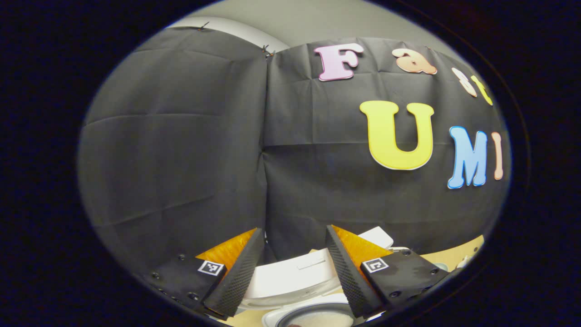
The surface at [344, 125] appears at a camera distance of 22.9 inches.
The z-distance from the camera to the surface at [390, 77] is 17.1 inches.
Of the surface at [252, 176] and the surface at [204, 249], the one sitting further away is the surface at [252, 176].
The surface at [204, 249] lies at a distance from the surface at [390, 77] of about 50.0 inches.
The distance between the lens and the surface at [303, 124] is 27.2 inches.
